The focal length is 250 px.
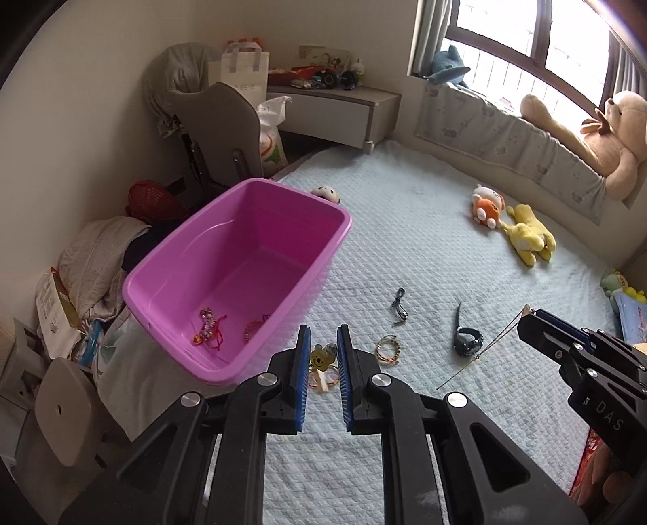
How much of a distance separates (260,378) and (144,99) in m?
1.346

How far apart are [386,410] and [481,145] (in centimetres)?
128.3

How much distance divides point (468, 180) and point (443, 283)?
691 millimetres

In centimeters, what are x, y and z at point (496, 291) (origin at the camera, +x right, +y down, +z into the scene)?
(48.3, 5.9, 57.1)

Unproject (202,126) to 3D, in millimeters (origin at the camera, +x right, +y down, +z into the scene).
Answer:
(-440, -521, 711)

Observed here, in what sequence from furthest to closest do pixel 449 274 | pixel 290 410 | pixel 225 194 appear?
pixel 449 274 > pixel 225 194 > pixel 290 410

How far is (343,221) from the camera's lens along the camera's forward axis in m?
0.417

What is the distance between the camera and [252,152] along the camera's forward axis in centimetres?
75.7

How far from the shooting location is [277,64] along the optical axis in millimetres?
1051

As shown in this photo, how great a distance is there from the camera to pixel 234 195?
456mm

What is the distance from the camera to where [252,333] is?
461mm

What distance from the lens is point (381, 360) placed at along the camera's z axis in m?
0.448

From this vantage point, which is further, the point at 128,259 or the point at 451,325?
the point at 128,259

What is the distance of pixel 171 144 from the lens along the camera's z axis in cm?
103.4

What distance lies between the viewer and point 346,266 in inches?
23.11

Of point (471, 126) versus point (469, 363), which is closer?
point (469, 363)

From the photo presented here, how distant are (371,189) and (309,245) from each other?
0.407 meters
